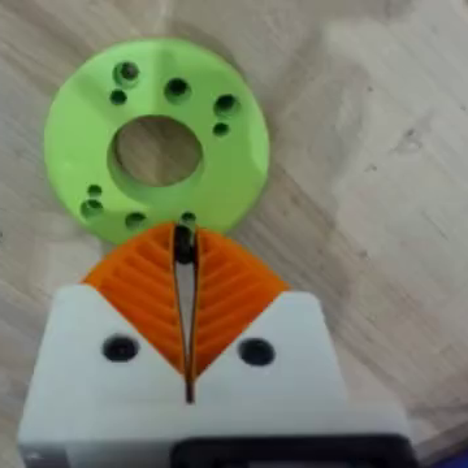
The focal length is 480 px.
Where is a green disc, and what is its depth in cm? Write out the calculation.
Location: (156, 77)
Edge pixels: (46, 151), (265, 126)
Size in the image = √((265 − 46)² + (151 − 126)²) = 220 px
Physical size ≈ 8.7 cm
Distance from the camera = focal length × physical size ÷ size in the image = 480 × 8.7 ÷ 220 = 19.0 cm
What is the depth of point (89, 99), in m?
0.177
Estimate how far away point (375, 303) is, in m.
0.242
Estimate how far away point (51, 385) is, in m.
0.128
